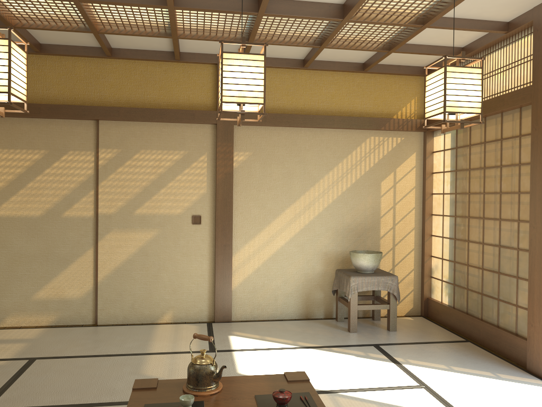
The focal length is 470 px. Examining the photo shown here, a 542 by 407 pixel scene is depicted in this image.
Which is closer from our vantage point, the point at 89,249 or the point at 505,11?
the point at 505,11

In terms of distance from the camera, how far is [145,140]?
5187mm

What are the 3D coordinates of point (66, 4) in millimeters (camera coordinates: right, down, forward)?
(-1653, -1610, 3803)

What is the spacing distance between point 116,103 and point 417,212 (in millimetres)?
3719

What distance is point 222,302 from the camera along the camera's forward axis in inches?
207

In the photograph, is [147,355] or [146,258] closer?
[147,355]

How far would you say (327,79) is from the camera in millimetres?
5502

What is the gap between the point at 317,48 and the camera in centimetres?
475

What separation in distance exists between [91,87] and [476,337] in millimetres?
4776

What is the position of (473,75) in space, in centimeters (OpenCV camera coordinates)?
(107, -68, 248)

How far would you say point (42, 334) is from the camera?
4.73m

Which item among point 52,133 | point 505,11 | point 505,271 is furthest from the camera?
point 52,133

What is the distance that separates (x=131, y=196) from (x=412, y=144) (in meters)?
3.36

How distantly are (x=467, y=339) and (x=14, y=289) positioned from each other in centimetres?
477

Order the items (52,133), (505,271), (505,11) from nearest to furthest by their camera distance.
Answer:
(505,11) → (505,271) → (52,133)

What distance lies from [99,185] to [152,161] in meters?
0.62

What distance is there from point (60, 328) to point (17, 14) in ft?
10.1

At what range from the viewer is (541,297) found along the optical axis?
3.73 m

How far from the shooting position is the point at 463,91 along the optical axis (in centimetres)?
247

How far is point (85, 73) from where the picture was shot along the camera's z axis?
5.07m

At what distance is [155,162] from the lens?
5.21m

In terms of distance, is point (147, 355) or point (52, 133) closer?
point (147, 355)

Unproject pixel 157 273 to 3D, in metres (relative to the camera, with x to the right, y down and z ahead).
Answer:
(-1.26, 0.78, 5.23)
